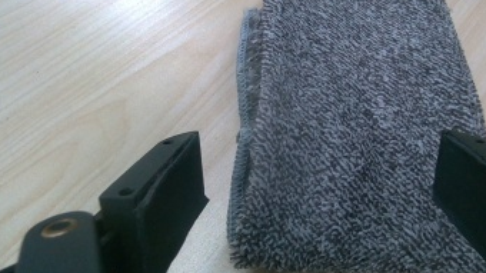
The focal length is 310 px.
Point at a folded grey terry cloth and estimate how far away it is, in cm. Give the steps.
Pixel: (358, 135)
Opposite edges: (240, 117), (484, 127)
Size in pixels = √((484 − 240)² + (127 − 117)²) = 244 px
Physical size ≈ 10.4 cm
Distance from the camera = focal length × physical size ÷ size in pixels = 310 × 10.4 ÷ 244 = 13.2 cm
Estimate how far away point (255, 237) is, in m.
0.11
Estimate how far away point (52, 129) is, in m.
0.15
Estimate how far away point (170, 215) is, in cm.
7.6
